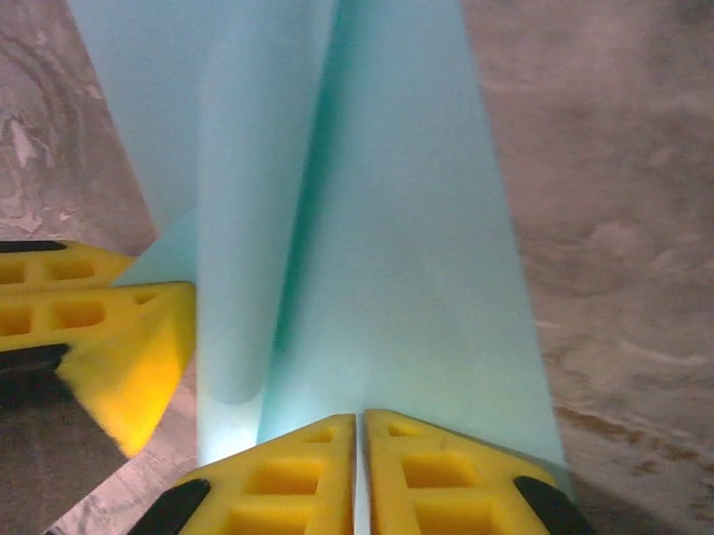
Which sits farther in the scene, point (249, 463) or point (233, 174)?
point (233, 174)

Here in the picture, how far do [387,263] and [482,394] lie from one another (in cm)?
2.8

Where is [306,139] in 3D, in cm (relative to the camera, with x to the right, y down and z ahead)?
(-1.0, -2.4, 8.2)

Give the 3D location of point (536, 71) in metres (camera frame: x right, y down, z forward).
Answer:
(0.023, -0.025, 0.055)

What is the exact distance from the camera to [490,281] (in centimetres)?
6.7

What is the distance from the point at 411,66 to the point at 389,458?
0.201 ft

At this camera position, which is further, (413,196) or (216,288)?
(216,288)

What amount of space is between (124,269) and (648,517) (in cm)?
12.1

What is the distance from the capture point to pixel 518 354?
0.223 ft

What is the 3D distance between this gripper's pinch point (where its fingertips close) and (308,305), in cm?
3.0

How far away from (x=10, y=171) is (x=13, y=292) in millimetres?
138

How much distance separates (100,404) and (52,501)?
0.089ft

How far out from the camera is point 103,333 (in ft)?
0.298

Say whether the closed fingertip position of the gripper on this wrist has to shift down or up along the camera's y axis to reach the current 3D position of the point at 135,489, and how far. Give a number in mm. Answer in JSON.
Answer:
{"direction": "down", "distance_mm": 77}

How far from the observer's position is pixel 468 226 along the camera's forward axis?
0.067 meters

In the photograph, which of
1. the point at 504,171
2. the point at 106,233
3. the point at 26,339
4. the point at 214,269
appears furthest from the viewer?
the point at 106,233

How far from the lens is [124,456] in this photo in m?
0.102

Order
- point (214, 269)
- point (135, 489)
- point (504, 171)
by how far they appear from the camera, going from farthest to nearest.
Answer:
point (135, 489) → point (214, 269) → point (504, 171)

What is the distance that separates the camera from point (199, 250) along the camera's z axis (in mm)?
113

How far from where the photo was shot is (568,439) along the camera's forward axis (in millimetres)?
67

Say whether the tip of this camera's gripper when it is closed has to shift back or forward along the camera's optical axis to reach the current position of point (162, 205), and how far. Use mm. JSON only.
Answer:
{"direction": "forward", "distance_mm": 29}

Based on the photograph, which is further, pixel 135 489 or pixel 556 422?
pixel 135 489

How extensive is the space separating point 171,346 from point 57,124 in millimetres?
100

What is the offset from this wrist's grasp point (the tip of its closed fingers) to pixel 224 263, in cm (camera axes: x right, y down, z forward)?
(-3.4, -3.6, 1.3)

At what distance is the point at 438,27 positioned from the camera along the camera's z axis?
61mm

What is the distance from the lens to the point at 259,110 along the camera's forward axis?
0.088m

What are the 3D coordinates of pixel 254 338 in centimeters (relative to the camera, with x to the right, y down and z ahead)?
(-2.6, 1.8, 10.8)
